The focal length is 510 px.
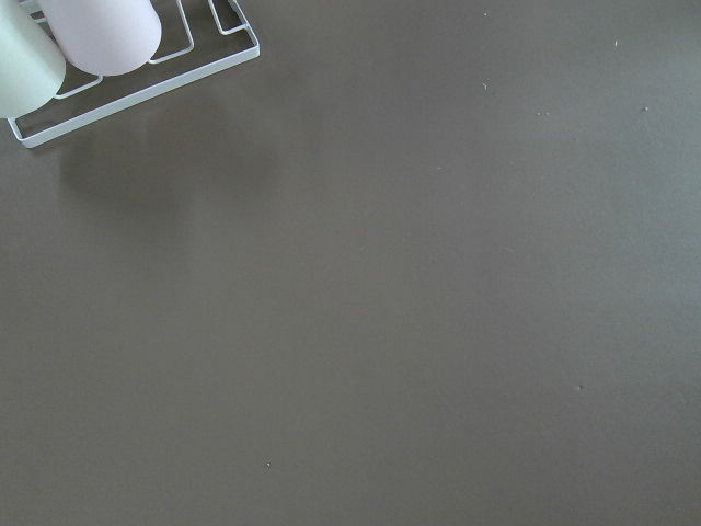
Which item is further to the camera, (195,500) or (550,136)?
(550,136)

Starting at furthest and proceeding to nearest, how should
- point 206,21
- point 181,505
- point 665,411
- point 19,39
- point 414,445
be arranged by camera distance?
point 206,21 > point 665,411 > point 414,445 > point 181,505 > point 19,39

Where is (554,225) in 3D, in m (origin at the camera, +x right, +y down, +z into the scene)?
(0.194, -0.039, 0.485)

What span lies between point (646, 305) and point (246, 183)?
0.387 metres

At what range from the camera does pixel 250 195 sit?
45.4 cm

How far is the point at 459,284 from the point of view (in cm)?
45.9

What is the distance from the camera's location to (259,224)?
0.449 meters

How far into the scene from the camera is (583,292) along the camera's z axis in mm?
472

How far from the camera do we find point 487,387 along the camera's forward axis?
1.445 feet

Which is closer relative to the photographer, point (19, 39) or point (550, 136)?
point (19, 39)

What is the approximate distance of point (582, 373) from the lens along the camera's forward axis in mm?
454

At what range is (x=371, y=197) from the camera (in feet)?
1.537

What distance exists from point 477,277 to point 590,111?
221mm

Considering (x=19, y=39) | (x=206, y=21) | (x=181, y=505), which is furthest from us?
(x=206, y=21)

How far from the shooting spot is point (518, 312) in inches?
18.10

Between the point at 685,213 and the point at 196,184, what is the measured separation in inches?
18.61

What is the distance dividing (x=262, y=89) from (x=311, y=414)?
0.983 ft

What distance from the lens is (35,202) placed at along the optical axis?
43.0 cm

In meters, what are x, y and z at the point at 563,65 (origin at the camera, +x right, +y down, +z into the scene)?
(0.221, -0.209, 0.530)

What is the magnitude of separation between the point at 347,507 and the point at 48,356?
266mm

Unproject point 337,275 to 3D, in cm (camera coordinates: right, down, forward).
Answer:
(-1.2, 0.8, 44.7)

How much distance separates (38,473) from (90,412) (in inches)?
2.18

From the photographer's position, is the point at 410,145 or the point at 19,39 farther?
the point at 410,145
